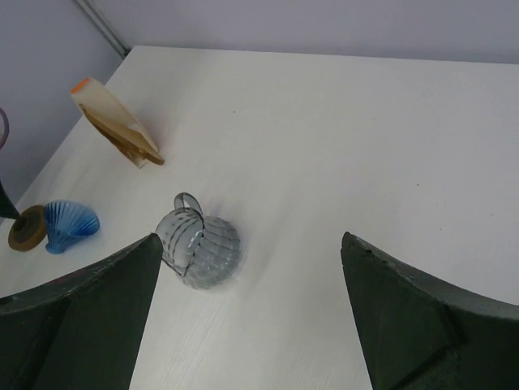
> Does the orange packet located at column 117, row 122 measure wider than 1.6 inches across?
Yep
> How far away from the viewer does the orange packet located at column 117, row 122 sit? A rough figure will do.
About 60 centimetres
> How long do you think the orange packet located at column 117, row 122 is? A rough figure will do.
About 20 centimetres
